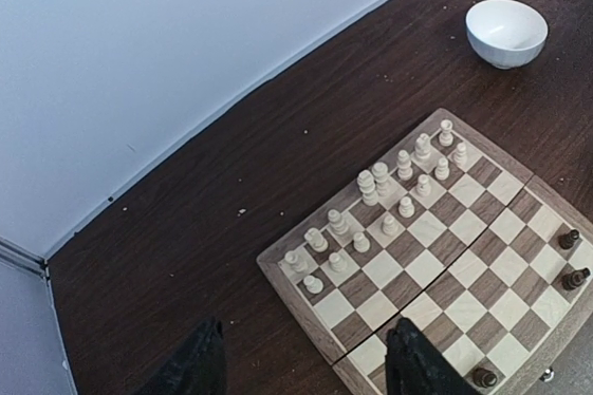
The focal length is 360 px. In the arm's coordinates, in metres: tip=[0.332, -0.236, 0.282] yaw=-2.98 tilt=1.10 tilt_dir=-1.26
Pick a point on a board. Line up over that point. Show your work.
Board: pixel (473, 267)
Going straight down, the gripper lands at: (384, 367)
Offset right in the picture ≈ 0.097 m
Offset up in the picture ≈ 0.084 m
Picture right, in the arm's axes = (cos(yaw), sin(yaw)) = (cos(-2.98), sin(-2.98)) = (-0.987, -0.161)
Picture up, in the arm's axes = (-sin(yaw), cos(yaw)) = (0.161, -0.987)
Move = offset right · picture right + offset up · picture up = 0.097 · (-0.987, -0.161) + 0.084 · (0.161, -0.987) = (-0.082, -0.099) m
New position = tip + move = (0.332, -0.236) + (-0.082, -0.099) = (0.250, -0.335) m
Distance to move = √((-0.082)² + (-0.099)²) = 0.129 m
Lined up already (within 0.02 m)? 0.129 ≥ 0.02, so no
